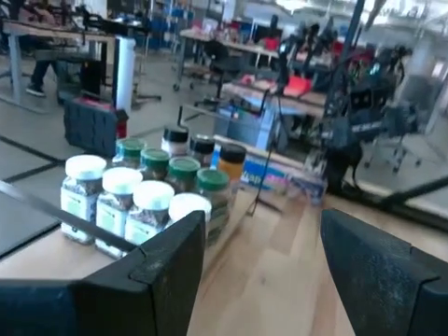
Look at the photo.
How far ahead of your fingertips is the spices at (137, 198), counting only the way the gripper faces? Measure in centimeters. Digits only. 19.8
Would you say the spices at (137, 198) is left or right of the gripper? left
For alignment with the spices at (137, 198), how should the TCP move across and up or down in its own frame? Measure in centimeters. 11.2 left and 8.3 down
